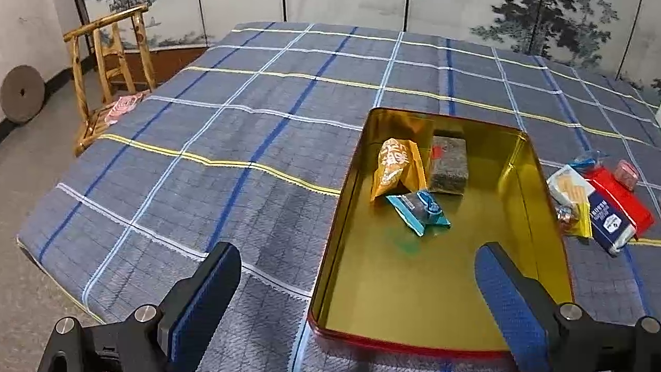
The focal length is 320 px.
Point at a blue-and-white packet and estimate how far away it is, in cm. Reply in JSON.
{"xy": [609, 223], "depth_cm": 25.7}
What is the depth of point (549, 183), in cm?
30.8
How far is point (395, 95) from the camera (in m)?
0.455
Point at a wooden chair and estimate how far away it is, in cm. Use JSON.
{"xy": [111, 74], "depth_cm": 99.1}
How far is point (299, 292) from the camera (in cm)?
22.7
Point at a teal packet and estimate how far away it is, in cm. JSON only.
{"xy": [421, 213], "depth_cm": 26.4}
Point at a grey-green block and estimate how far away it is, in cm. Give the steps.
Position in the image: (448, 163)
Opposite edges: (429, 163), (468, 167)
Size in pixels = √((468 - 429)² + (167 - 163)²) = 39 px
True size ≈ 3.9 cm
Distance from the camera = focal length × true size / size in pixels = 320 × 3.9 / 39 = 32.0 cm
